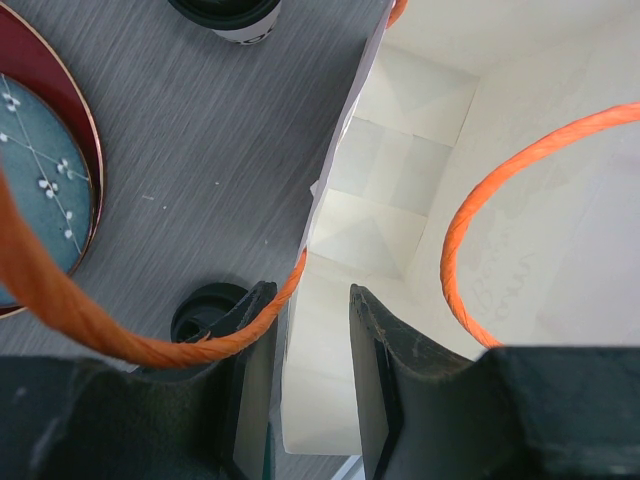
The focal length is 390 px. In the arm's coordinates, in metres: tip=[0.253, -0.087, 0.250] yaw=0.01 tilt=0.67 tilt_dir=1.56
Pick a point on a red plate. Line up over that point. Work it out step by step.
Red plate: at (27, 59)
Where the gripper would land: (310, 210)
Gap right in the picture ~ -0.242 m
Gap up in the picture ~ 0.133 m
Picture right, in the arm's axes = (cos(yaw), sin(yaw)) = (cos(0.01), sin(0.01)) = (1.000, 0.010)
Picture up, in the arm's axes = (-sin(yaw), cos(yaw)) = (-0.010, 1.000)
Move = gap right * picture right + gap up * picture up = -0.242 * (1.000, 0.010) + 0.133 * (-0.010, 1.000) = (-0.243, 0.131) m
Goal = tip + move = (0.253, -0.087) + (-0.243, 0.131) = (0.010, 0.044) m
Length of the move = sqrt((-0.243)**2 + 0.131**2) = 0.276 m
Already lined up (within 0.02 m)? 0.276 >= 0.02, so no
